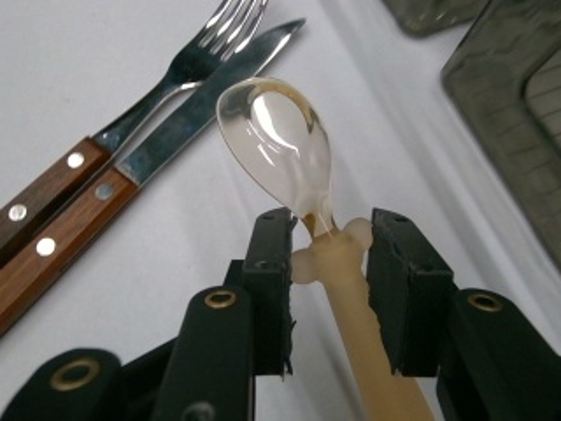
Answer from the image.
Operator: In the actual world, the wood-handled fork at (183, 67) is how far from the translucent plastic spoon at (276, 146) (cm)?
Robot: 9.4 centimeters
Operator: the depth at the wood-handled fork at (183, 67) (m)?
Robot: 0.169 meters
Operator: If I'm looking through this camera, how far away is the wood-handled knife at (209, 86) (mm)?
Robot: 162 millimeters
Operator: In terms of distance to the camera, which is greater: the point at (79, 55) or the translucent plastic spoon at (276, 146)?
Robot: the point at (79, 55)
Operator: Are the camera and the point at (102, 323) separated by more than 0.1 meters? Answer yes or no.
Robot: yes
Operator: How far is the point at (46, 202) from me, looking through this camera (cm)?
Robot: 14.1 centimeters
